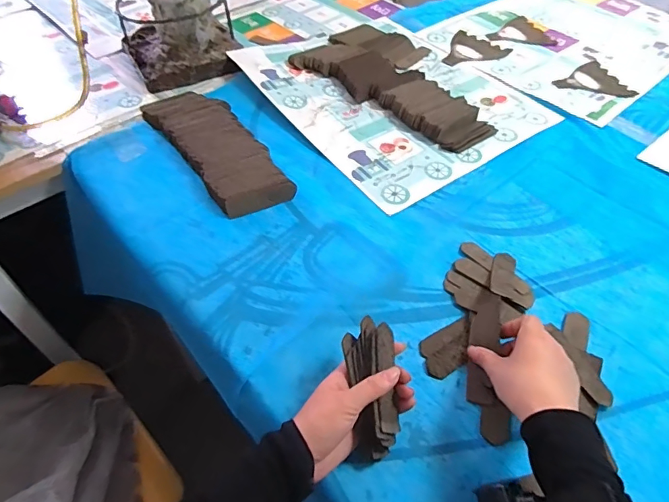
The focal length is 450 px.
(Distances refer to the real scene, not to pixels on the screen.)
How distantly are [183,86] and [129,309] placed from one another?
24.62 inches

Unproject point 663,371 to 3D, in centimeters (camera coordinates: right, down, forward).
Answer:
(33.5, 12.3, 46.1)

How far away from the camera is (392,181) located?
648 millimetres

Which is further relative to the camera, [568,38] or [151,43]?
[568,38]

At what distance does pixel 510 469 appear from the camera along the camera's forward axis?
405 mm

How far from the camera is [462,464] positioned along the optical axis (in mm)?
411

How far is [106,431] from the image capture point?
711 millimetres

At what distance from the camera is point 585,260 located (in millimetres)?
557

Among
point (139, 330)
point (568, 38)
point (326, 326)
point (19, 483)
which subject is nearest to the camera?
point (326, 326)

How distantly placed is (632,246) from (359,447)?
1.392 ft

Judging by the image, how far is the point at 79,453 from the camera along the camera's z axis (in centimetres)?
67.7

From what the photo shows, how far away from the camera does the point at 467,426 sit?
1.418 feet

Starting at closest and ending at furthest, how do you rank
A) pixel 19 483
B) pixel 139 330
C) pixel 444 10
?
1. pixel 19 483
2. pixel 444 10
3. pixel 139 330

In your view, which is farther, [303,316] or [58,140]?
[58,140]

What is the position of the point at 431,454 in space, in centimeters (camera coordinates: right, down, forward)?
(9.0, 18.7, 41.7)

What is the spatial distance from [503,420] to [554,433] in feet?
0.336

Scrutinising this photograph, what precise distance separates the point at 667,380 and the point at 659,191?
291mm

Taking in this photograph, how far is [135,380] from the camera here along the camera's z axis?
118.0 cm

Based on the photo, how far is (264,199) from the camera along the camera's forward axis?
61.0 centimetres

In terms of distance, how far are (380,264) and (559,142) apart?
369mm

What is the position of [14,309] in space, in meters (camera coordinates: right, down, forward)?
(-0.535, 0.098, 0.756)

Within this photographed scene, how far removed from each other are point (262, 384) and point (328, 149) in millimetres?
373

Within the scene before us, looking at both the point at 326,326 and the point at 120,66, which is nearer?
the point at 326,326
